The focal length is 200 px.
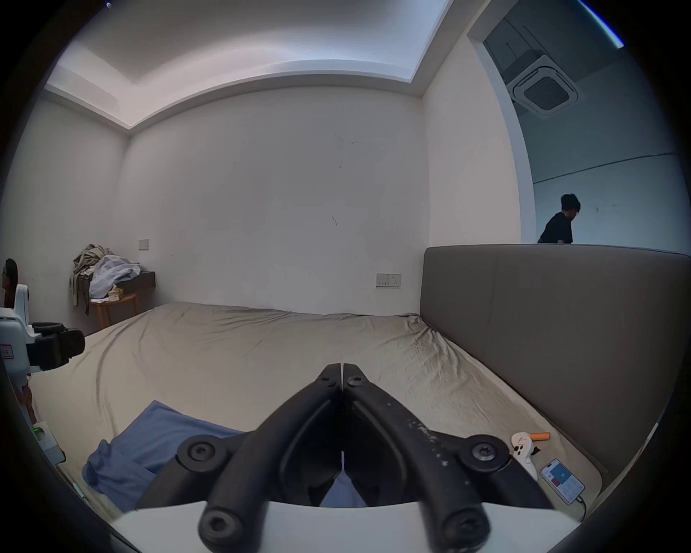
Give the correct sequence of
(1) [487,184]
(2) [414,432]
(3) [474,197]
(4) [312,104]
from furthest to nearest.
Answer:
(4) [312,104] → (3) [474,197] → (1) [487,184] → (2) [414,432]

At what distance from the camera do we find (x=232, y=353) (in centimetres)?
73.0

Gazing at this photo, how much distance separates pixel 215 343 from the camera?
0.785m

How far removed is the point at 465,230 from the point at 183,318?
1714 millimetres

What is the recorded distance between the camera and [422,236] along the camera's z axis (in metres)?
1.359

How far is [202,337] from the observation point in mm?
816

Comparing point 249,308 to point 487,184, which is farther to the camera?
point 249,308

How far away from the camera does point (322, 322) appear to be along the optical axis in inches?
48.23

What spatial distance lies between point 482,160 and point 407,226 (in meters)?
0.697

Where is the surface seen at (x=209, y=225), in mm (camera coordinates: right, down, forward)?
(-1025, -391, 1285)

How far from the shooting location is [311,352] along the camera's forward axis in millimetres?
828

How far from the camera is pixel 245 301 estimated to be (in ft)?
4.459

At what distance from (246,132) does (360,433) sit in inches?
72.41

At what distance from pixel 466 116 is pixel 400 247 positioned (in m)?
0.953

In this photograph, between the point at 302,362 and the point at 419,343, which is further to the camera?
the point at 419,343

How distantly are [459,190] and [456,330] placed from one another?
74.8cm

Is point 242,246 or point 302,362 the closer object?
point 302,362

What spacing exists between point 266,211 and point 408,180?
103.0 centimetres

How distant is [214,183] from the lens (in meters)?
1.252

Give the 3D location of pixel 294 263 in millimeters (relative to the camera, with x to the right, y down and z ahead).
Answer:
(-344, -94, 1348)

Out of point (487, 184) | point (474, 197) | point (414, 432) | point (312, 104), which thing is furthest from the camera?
point (312, 104)

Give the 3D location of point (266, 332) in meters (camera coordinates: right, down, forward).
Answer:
(-0.415, 0.289, 1.002)

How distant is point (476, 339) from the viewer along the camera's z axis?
28.28 inches
